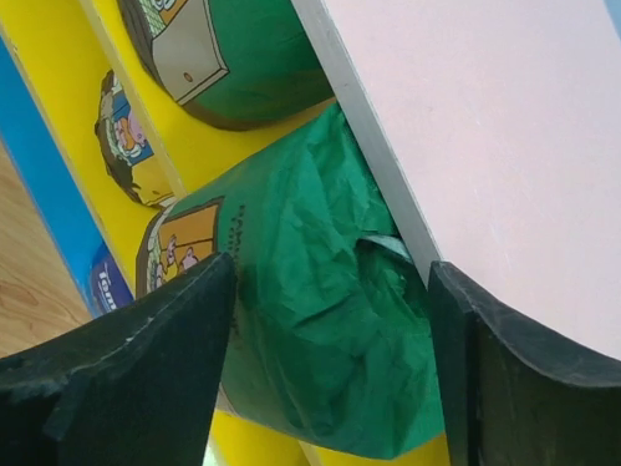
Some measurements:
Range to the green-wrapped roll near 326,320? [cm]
about 14.7 centimeters
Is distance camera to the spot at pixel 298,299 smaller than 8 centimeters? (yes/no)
no
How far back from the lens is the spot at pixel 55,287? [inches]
about 18.7 inches
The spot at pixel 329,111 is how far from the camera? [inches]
about 6.4 inches
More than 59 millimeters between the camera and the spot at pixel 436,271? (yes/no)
yes
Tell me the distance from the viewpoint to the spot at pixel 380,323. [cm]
about 15.2 centimeters
